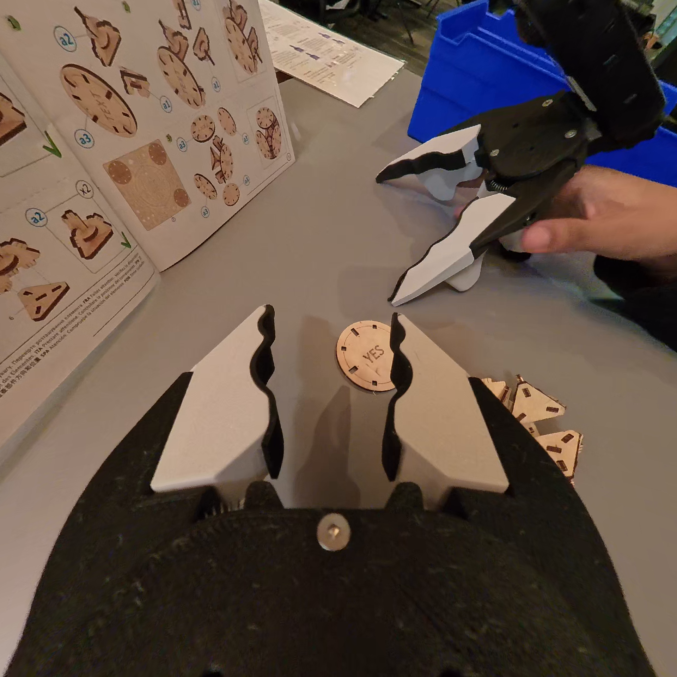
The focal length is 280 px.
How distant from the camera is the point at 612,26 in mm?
131

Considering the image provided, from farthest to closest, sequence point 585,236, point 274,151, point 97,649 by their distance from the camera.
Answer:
point 274,151 → point 585,236 → point 97,649

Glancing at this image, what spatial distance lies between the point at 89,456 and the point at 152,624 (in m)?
0.133

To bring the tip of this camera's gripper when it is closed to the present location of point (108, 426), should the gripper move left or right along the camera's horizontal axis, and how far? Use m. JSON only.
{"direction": "left", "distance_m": 0.115}

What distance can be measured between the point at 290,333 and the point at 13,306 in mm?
127

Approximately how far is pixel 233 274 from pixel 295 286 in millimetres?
45

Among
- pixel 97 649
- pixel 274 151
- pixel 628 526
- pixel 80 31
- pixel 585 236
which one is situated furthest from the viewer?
pixel 274 151

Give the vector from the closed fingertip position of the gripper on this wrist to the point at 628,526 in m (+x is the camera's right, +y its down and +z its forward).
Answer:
(0.179, 0.131, 0.023)

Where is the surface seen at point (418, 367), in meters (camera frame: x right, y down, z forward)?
(0.027, 0.010, 0.095)

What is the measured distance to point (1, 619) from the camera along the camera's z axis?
0.346 ft

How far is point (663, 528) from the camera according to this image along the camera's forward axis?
18.0 cm

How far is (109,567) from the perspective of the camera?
0.049 metres

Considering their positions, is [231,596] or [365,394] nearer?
[231,596]

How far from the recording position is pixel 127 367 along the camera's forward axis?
0.518 feet

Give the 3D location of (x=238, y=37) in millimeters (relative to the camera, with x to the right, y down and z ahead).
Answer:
(-69, -208, 197)

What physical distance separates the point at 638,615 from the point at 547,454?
0.186 meters

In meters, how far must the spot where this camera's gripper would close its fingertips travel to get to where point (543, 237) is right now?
0.162

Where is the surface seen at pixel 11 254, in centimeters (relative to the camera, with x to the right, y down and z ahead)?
(-13.5, -3.5, 11.7)

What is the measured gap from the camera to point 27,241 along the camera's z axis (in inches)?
4.78

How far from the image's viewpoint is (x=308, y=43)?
1.430ft

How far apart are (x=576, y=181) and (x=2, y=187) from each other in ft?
1.066

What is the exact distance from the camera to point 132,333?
0.167m

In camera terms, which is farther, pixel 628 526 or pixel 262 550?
pixel 628 526

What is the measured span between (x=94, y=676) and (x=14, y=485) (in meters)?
0.143

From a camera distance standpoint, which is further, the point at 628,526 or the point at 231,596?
the point at 628,526

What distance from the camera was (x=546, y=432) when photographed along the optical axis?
19.6 centimetres

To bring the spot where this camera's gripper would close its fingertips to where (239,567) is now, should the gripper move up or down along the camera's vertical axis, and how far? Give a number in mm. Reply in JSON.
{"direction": "down", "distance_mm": 51}
